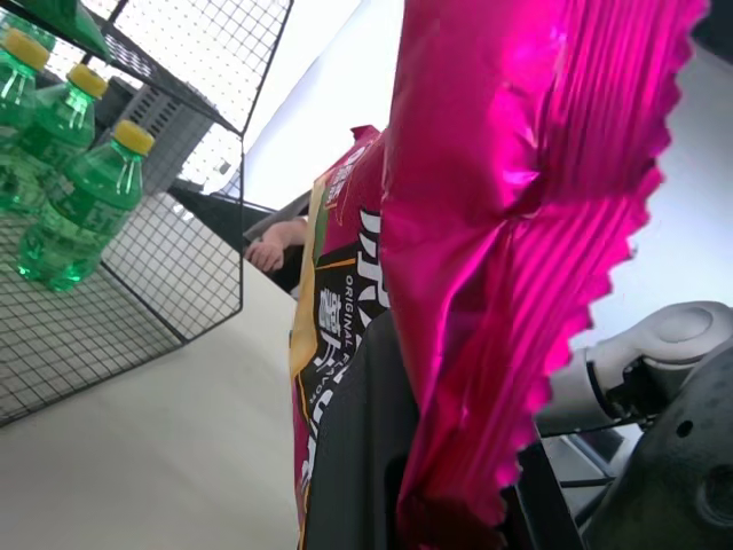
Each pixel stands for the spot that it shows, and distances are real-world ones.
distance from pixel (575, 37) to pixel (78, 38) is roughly 8.9 inches
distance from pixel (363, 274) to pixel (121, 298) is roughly 15.8 inches
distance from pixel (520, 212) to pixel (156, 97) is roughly 26.2 inches
